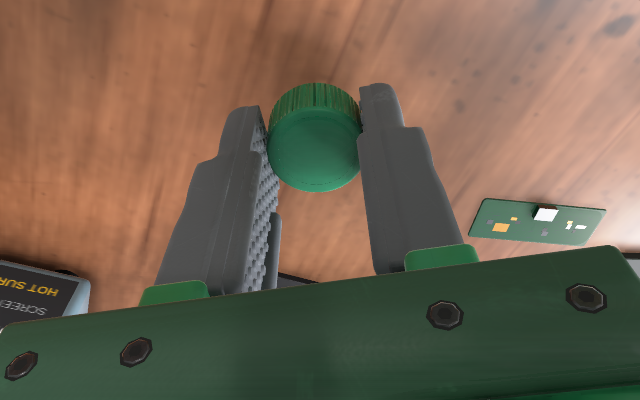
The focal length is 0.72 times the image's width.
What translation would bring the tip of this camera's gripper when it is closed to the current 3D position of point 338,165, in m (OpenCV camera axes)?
(0.007, 0.011, -0.007)

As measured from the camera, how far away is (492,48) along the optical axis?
6.55 inches

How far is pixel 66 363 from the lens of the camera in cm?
6.6

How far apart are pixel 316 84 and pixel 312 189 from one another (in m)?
0.033

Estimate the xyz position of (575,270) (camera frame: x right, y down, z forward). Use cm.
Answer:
(3.5, 1.0, 6.2)

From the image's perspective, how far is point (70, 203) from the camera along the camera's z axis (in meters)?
0.209

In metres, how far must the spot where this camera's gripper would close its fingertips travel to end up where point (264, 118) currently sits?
0.039

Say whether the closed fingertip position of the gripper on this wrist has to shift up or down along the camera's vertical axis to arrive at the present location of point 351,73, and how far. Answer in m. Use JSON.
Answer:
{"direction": "up", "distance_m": 0.025}

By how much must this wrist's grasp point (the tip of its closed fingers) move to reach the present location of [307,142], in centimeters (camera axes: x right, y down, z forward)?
(-0.3, 0.5, -1.3)

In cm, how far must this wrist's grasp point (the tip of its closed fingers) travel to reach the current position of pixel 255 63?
4.0

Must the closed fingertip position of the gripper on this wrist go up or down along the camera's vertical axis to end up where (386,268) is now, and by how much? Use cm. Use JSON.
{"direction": "down", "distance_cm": 3.4}

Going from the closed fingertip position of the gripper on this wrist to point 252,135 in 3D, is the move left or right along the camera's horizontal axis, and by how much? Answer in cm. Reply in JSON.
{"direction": "left", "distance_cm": 1.8}

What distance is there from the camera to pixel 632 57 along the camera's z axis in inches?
6.65

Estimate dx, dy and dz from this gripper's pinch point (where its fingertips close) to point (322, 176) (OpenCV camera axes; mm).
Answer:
(2, 14, -5)

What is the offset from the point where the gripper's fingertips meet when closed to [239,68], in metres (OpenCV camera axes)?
(-0.028, -0.026, 0.018)

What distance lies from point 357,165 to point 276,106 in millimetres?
32

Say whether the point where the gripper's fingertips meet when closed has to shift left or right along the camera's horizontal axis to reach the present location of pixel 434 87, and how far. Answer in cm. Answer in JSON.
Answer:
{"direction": "right", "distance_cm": 4.5}

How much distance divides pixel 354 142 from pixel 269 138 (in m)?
0.026

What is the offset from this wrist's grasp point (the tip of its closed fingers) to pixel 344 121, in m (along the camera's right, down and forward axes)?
(0.008, -0.001, -0.017)

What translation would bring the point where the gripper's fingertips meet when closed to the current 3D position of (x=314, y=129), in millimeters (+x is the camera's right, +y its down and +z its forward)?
(-1, 1, -15)
